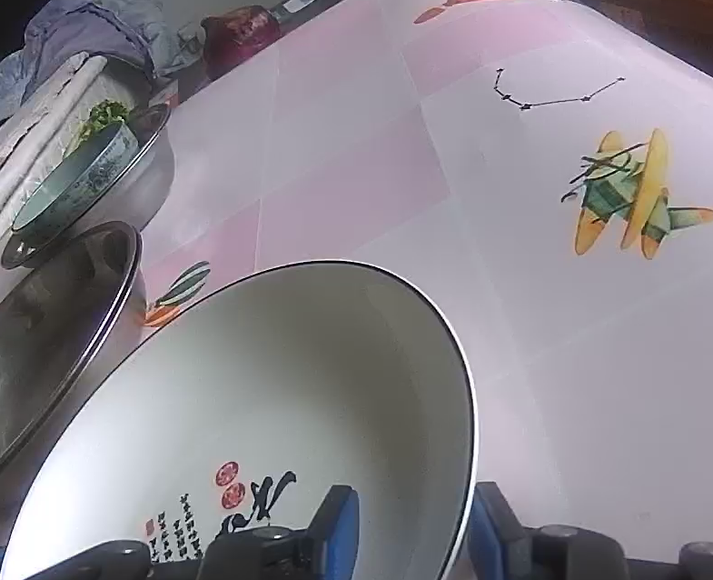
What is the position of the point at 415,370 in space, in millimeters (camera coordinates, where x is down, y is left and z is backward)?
(20, -15, -171)

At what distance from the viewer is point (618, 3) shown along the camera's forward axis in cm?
102.2

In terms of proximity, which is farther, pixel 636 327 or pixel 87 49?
pixel 87 49

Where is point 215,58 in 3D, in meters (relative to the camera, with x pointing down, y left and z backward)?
(-0.265, 0.163, -0.740)

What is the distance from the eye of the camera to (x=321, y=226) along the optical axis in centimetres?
32.2

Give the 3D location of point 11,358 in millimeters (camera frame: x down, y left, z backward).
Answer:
(41, 227, -405)

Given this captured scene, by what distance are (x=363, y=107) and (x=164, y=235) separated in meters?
0.152

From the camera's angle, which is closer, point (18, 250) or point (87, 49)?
point (18, 250)

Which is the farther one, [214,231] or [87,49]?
[87,49]

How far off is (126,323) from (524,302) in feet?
0.614

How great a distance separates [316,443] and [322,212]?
6.47 inches

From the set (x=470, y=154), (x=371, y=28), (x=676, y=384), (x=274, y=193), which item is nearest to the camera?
(x=676, y=384)

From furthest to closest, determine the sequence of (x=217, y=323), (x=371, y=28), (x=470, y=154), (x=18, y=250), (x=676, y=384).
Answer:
1. (x=371, y=28)
2. (x=18, y=250)
3. (x=470, y=154)
4. (x=217, y=323)
5. (x=676, y=384)

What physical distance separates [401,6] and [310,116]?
5.91 inches

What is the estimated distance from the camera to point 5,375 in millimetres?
400

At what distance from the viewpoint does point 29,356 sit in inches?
15.91

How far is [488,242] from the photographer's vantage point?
24.7 centimetres

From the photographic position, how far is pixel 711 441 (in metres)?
0.149

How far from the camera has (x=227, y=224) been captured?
1.268 feet

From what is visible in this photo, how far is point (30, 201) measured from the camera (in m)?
0.501

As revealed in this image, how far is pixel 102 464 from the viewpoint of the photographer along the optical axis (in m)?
0.212

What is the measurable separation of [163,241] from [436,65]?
20.1cm

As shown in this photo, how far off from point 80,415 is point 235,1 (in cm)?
193.6
